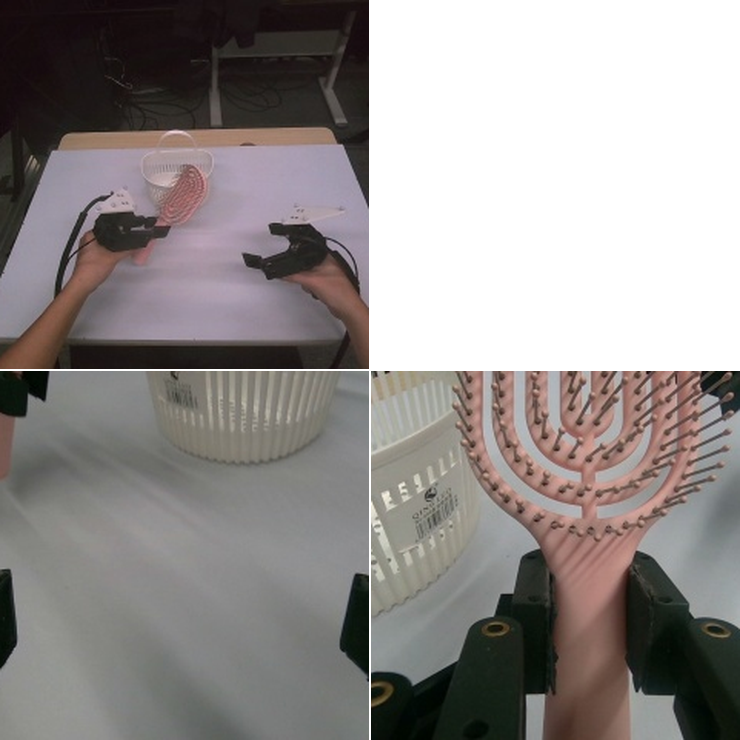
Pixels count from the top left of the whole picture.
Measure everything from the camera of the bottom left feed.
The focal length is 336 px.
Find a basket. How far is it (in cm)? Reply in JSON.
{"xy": [245, 410], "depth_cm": 22.6}
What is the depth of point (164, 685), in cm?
17.0
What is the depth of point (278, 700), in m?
0.155
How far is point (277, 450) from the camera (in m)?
0.251
